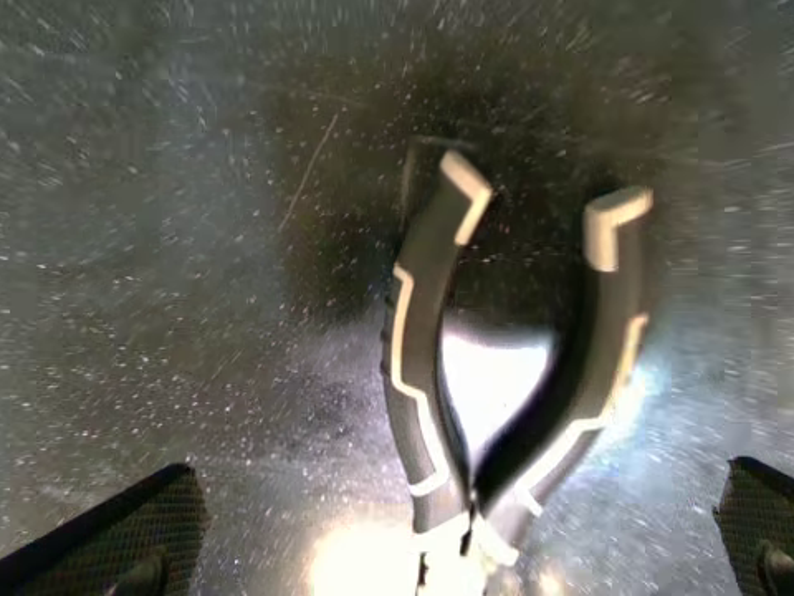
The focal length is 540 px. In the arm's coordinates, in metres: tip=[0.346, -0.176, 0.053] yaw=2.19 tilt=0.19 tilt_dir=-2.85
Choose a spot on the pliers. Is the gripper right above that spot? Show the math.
Pliers: at (477, 505)
Going straight down, the gripper lands at: (450, 418)
Error right in the image ~ 0.007 m
Error up in the image ~ -0.027 m
Image right, in the arm's axes = (cos(yaw), sin(yaw)) = (cos(2.19), sin(2.19)) = (-0.580, 0.814)
Image up, in the arm's axes = (-sin(yaw), cos(yaw)) = (-0.814, -0.580)
Move = error right * image right + error up * image up = 0.007 * (-0.580, 0.814) + (-0.027) * (-0.814, -0.580) = (0.018, 0.021) m
Target = tip + move = (0.346, -0.176) + (0.018, 0.021) = (0.364, -0.155) m
Distance to move = sqrt(0.018**2 + 0.021**2) = 0.028 m
Lined up (within 0.02 m)? 0.028 >= 0.02, so no
